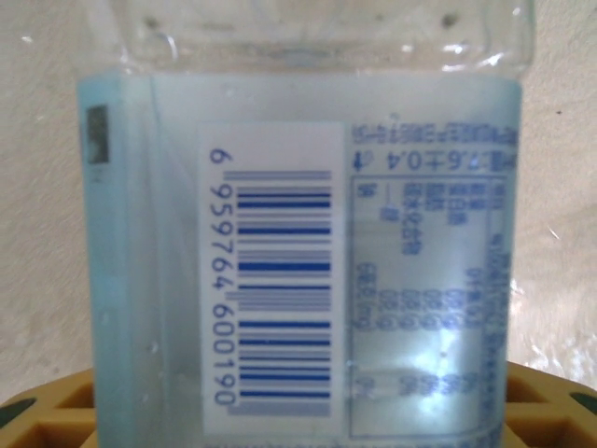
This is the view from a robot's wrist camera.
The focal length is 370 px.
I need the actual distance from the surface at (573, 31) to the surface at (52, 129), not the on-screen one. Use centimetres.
Just about 14.1 cm.
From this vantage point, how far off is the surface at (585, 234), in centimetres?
Its depth is about 10.2 cm.
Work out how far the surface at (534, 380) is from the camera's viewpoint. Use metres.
The surface at (534, 380) sits about 0.064 m away.
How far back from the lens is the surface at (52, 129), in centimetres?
Looks like 9.5 cm.
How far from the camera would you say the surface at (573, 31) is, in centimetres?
It's 9.7 cm away.
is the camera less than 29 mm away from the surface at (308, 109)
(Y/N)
N
